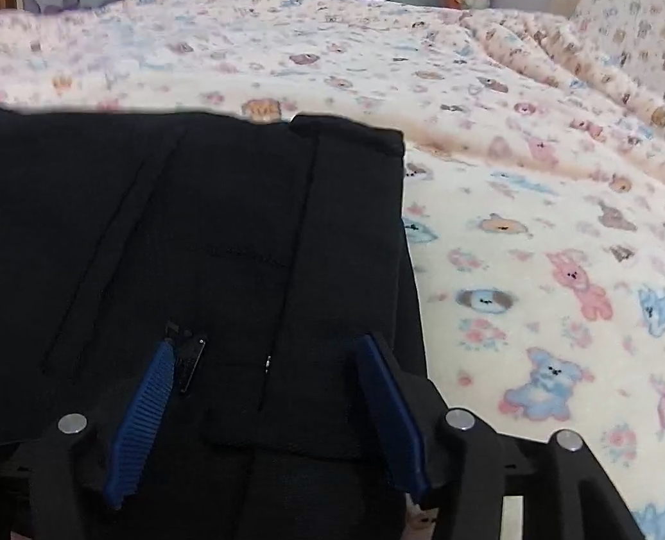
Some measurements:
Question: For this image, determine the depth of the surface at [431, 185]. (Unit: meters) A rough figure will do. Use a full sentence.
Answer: The surface at [431, 185] has a depth from the camera of 0.25 m.

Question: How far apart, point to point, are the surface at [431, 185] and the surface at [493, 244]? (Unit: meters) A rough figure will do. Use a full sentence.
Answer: The Euclidean distance from the surface at [431, 185] to the surface at [493, 244] measures 0.06 m.

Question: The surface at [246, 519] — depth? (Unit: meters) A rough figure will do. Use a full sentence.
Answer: In camera coordinates, the surface at [246, 519] has a depth of 0.08 m.

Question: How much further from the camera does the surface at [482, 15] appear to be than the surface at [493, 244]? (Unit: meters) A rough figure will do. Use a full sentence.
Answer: The surface at [482, 15] is more remote from the camera than the surface at [493, 244] by 0.57 m.

